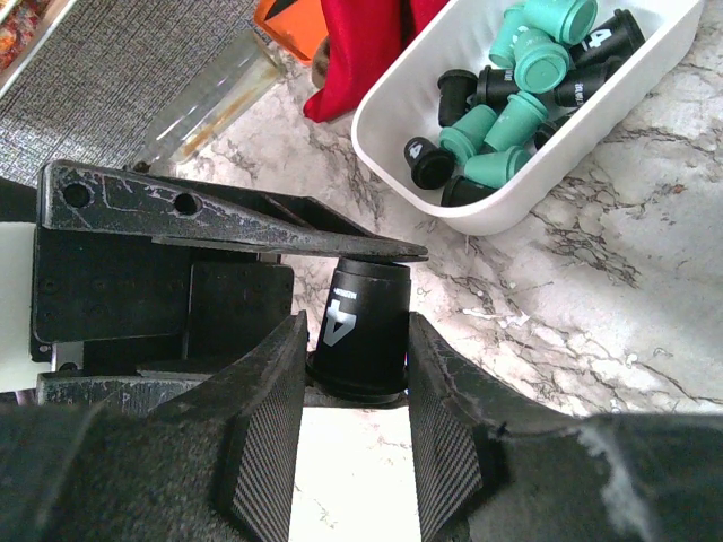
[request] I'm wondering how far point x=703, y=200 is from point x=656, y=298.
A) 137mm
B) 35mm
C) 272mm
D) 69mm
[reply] D
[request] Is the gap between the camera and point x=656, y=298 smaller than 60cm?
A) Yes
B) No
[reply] A
